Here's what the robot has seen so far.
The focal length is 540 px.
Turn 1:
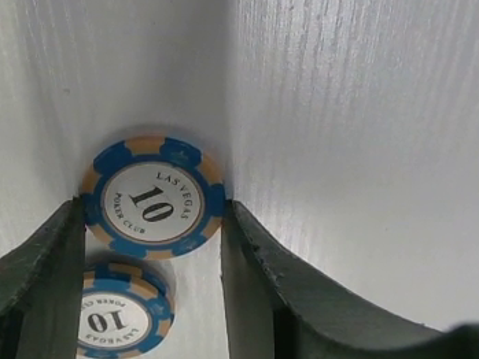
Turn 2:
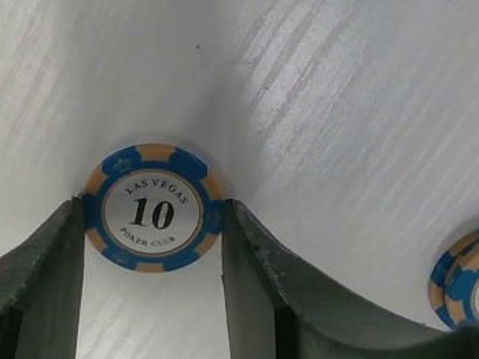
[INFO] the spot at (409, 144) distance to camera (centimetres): 15.2
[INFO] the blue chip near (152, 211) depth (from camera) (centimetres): 14.4
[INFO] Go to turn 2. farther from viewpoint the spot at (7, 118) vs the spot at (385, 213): spot at (385, 213)
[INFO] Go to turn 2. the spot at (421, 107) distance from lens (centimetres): 14.7
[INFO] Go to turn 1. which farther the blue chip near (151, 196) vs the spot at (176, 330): spot at (176, 330)
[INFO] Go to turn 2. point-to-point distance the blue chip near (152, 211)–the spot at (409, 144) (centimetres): 7.2
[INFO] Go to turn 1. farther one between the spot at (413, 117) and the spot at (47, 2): spot at (413, 117)
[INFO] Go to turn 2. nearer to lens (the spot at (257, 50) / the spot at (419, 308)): spot at (257, 50)
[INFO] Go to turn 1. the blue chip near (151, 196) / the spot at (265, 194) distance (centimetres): 3.1
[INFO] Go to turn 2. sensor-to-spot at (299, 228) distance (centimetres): 16.0
